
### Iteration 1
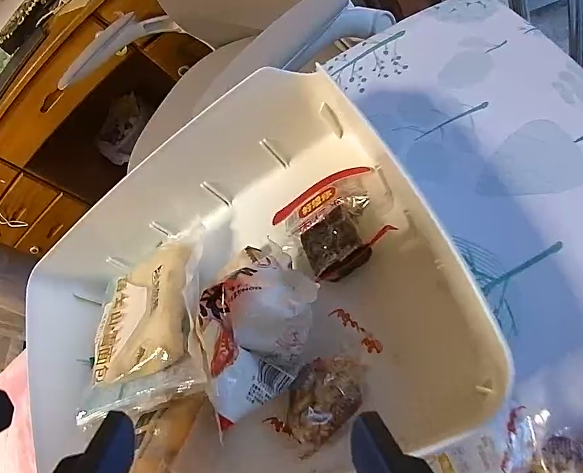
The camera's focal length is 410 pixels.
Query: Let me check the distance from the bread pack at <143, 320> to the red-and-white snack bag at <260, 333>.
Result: approx. 0.107 m
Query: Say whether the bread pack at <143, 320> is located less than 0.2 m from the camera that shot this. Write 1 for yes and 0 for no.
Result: 0

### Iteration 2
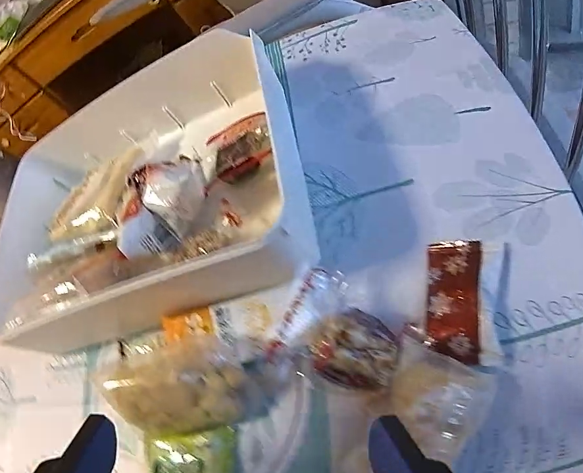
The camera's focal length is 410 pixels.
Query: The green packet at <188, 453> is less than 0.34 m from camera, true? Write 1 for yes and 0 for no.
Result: 1
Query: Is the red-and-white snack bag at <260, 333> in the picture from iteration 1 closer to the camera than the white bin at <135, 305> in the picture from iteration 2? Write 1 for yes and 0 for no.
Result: 1
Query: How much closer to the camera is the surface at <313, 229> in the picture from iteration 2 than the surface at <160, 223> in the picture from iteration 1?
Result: 0.052 m

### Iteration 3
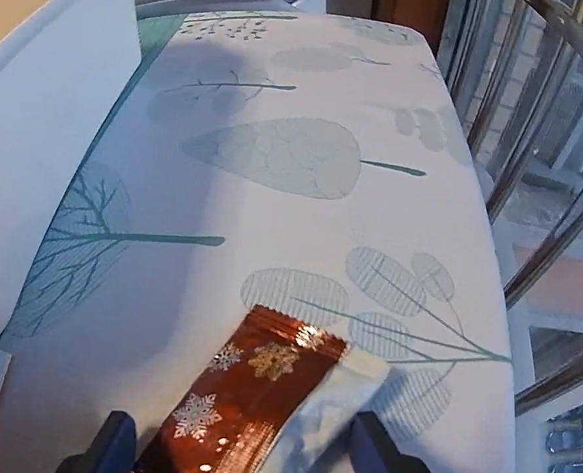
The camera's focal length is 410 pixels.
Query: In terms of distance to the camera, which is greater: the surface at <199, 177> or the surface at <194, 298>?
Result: the surface at <199, 177>
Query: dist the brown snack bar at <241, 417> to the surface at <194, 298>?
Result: approx. 0.053 m
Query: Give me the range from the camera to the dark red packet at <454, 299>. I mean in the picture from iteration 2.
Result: approx. 0.226 m
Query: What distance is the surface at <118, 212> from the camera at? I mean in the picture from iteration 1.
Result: approx. 0.308 m
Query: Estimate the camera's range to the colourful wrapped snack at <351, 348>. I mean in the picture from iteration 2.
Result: approx. 0.217 m
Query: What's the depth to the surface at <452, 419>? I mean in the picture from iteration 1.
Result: approx. 0.187 m
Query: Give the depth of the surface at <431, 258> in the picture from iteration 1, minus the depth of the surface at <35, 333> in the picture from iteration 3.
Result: 0.103 m
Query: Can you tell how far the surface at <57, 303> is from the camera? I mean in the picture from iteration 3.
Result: approx. 0.139 m
